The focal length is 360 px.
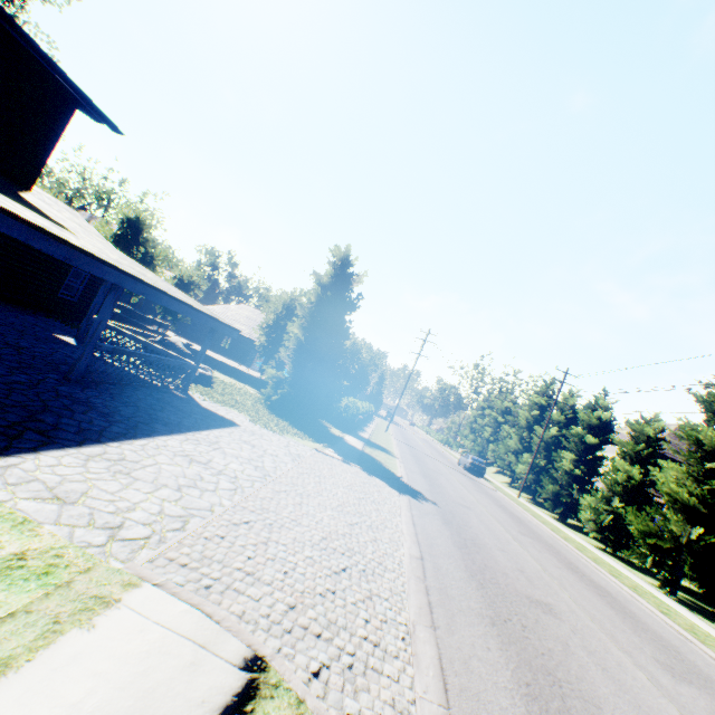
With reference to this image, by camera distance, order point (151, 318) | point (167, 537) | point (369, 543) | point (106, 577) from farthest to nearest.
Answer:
point (151, 318), point (369, 543), point (167, 537), point (106, 577)

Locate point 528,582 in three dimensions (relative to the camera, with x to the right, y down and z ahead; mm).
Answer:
(4298, 5643, 8961)

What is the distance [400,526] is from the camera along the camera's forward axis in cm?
875

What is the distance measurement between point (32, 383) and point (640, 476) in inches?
1098

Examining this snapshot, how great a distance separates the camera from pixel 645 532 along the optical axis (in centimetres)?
1703

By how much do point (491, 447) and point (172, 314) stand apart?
38.4 meters

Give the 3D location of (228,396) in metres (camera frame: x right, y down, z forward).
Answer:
(-5.98, 1.79, 16.56)

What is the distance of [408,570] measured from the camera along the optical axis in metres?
6.49

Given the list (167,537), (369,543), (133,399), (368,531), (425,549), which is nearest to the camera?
(167,537)

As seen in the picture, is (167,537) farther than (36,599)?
Yes

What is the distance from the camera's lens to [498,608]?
21.7 feet

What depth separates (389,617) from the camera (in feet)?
15.6

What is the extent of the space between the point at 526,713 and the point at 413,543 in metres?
3.95

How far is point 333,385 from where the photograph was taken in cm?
1822

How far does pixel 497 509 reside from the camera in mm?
18859

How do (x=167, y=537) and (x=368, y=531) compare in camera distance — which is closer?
(x=167, y=537)

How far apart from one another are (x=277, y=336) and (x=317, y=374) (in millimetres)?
8498

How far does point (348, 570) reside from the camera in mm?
5457

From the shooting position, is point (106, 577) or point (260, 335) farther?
point (260, 335)

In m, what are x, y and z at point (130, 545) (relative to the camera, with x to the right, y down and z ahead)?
(-2.54, 2.10, 3.99)

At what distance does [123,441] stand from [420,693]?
6089 mm

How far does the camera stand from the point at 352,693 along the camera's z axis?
3.30 m

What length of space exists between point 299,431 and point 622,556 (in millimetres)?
22157
